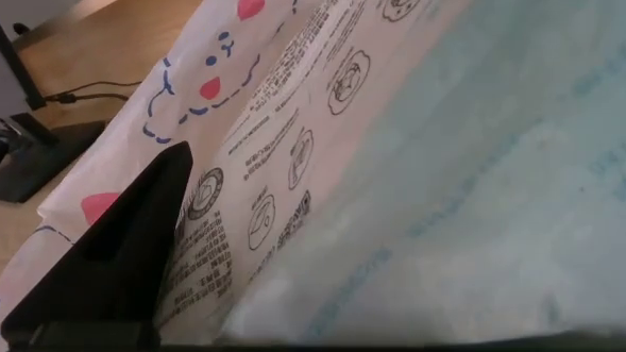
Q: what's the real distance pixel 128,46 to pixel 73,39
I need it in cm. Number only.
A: 12.5
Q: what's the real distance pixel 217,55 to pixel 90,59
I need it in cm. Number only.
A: 64.4
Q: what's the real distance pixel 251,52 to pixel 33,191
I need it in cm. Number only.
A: 51.5
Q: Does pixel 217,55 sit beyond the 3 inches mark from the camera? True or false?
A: True
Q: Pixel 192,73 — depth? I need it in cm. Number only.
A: 14.7
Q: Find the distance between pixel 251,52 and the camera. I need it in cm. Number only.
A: 15.1
